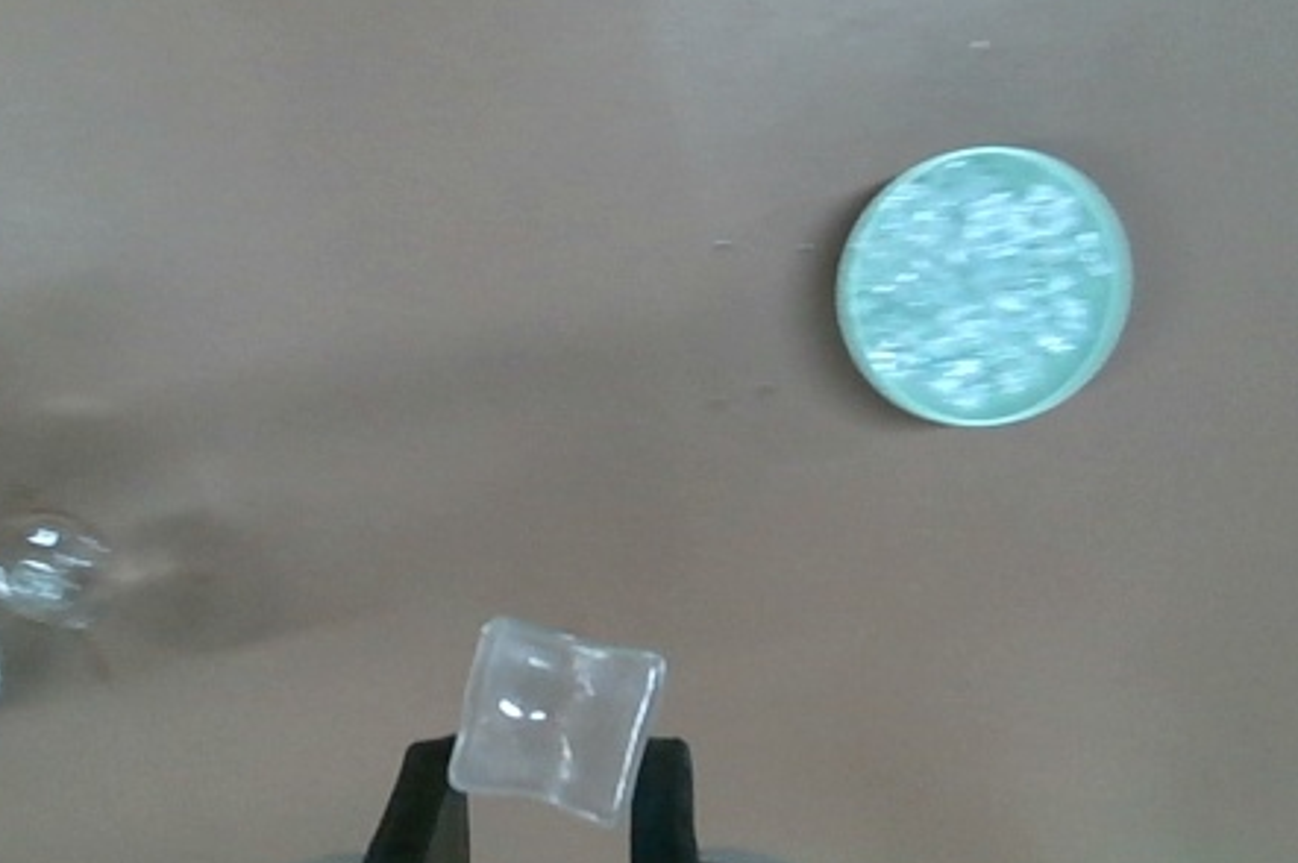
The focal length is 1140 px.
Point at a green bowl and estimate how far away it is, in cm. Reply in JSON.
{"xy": [982, 280], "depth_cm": 55.8}
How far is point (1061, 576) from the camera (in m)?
0.629
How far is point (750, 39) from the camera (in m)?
0.574
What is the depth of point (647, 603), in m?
0.641
